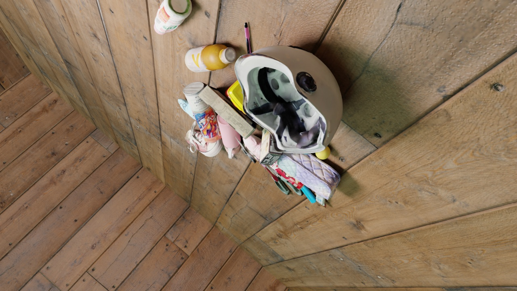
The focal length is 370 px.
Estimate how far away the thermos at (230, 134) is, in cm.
128.2
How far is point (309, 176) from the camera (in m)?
1.069
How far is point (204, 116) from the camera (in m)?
1.230
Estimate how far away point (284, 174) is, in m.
1.192
